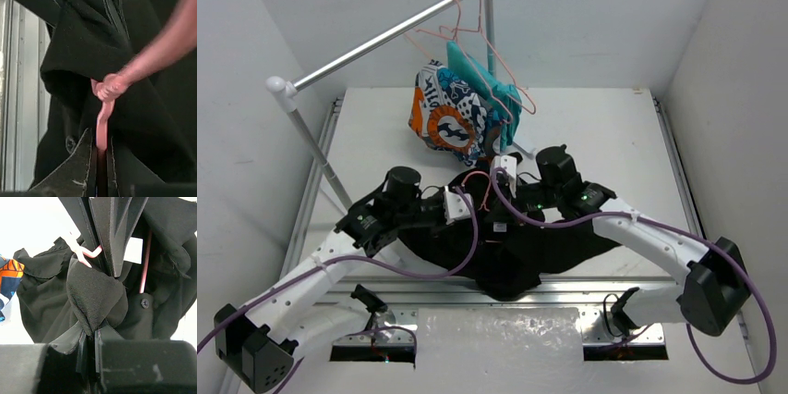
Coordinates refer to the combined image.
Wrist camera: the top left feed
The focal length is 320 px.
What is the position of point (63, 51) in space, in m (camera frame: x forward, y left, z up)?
(0.118, 0.013, 0.017)

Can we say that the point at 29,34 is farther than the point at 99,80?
Yes

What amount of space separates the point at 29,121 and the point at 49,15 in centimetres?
28.7

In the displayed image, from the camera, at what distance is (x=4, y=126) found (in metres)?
0.399

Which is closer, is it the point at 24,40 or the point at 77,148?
the point at 77,148

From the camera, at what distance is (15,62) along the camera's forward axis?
17.15 inches

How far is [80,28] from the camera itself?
12.1 centimetres

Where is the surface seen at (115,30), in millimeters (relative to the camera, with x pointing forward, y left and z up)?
(126, -7, 27)

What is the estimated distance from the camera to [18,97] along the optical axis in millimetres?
418

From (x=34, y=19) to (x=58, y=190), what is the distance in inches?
16.00

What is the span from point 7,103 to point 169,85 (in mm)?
212

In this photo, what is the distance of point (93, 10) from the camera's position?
0.124 meters

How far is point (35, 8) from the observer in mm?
130

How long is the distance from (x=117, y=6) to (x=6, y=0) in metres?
0.361

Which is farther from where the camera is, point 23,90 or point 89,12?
point 23,90

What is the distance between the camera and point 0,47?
0.419 m

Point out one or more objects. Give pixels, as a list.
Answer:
- salmon-pink wire hanger (113, 86)

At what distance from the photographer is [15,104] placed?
16.31 inches
